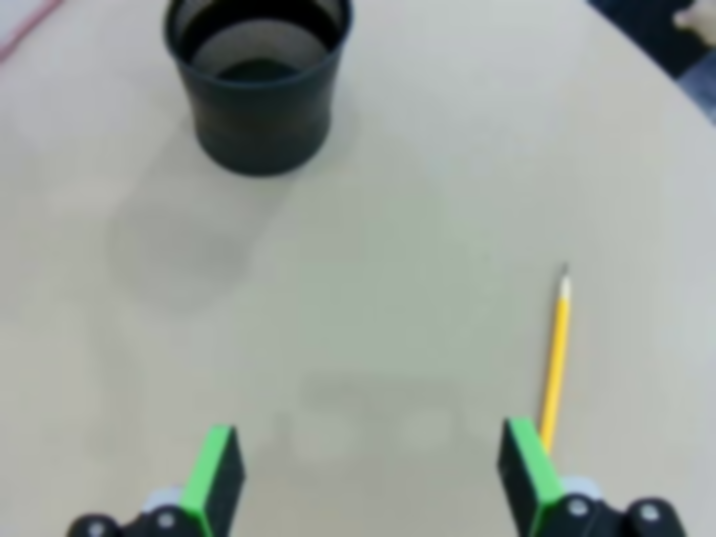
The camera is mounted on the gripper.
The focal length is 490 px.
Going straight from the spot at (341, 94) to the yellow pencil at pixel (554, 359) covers 20.8cm.
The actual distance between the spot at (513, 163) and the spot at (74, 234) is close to 27.5cm.
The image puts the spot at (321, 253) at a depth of 27.3cm.
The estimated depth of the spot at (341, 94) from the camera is 29.4cm.
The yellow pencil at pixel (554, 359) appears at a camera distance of 27.5cm.
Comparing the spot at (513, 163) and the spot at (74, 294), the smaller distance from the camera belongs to the spot at (74, 294).
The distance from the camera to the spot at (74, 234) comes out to 25.4cm.
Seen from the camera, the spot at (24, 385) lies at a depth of 23.2cm.
